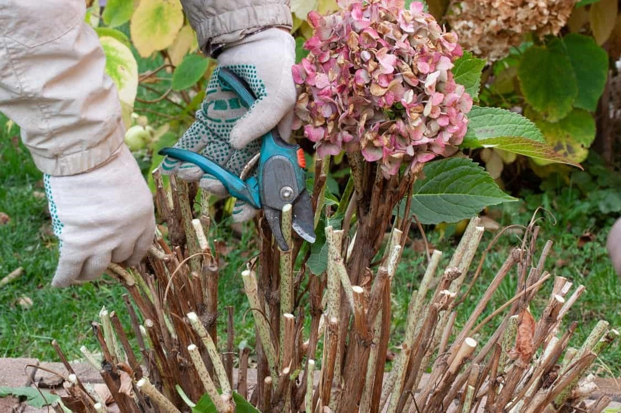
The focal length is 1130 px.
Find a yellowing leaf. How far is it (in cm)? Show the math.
Position in the image: (121, 68)
Endpoints: (108, 36), (132, 104)
Size in pixels = √((132 − 108)² + (104 − 36)²) = 72 px
Real size ≈ 11.3 cm
Depth = focal length × real size / size in pixels = 1130 × 11.3 / 72 = 177.3 cm
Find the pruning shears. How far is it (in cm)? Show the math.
Position in the image: (269, 174)
Endpoints: (218, 73), (313, 242)
Size in pixels = √((313 − 218)² + (242 − 73)²) = 194 px
Real size ≈ 19.2 cm
Depth = focal length × real size / size in pixels = 1130 × 19.2 / 194 = 111.8 cm
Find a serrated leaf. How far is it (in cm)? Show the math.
Position in the image: (529, 150)
Endpoints: (484, 141), (581, 167)
Size in pixels = √((581 − 484)² + (167 − 141)²) = 100 px
Real size ≈ 9.7 cm
Depth = focal length × real size / size in pixels = 1130 × 9.7 / 100 = 109.6 cm
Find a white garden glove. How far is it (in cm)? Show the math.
Position in the image: (235, 119)
Endpoints: (201, 186), (283, 30)
Size in pixels = √((283 − 201)² + (186 − 30)²) = 176 px
Real size ≈ 17.8 cm
Depth = focal length × real size / size in pixels = 1130 × 17.8 / 176 = 114.3 cm
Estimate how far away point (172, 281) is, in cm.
119.0
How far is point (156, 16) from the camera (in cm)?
187.6
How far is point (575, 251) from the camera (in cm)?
217.4
